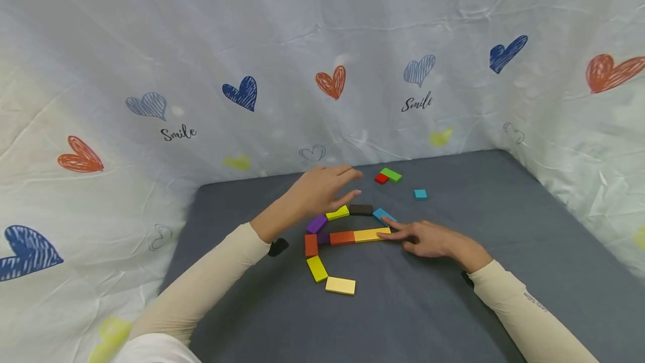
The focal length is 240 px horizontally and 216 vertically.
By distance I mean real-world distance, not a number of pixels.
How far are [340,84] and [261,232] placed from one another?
0.398 meters

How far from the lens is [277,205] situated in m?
0.408

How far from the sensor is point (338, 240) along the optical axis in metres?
0.579

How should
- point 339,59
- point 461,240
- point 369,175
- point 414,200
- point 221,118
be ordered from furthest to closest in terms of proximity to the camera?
point 369,175, point 414,200, point 221,118, point 339,59, point 461,240

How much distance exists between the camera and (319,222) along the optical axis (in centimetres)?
61.8

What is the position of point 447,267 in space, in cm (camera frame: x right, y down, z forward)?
(25.9, 20.5, 51.0)

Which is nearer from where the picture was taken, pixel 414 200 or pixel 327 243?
pixel 327 243

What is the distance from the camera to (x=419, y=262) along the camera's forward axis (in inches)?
20.67

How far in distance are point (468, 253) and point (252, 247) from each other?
37.6cm

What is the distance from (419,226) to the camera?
512mm

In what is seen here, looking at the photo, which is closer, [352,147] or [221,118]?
[221,118]

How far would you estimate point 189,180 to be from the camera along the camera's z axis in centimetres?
71.4

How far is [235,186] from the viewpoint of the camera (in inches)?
33.06

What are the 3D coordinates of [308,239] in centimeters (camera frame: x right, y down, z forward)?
(-4.3, 16.0, 59.0)

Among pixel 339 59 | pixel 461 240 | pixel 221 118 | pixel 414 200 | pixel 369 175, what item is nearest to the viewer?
pixel 461 240

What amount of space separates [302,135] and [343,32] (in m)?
0.279

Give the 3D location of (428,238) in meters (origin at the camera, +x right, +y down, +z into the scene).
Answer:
(0.208, 0.128, 0.483)

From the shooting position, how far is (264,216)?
40.2 cm

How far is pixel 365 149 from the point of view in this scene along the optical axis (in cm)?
71.9

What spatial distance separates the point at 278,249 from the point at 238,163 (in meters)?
0.359

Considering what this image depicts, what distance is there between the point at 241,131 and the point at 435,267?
1.896 feet

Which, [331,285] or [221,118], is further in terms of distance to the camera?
[221,118]

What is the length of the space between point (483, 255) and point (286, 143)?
530 millimetres
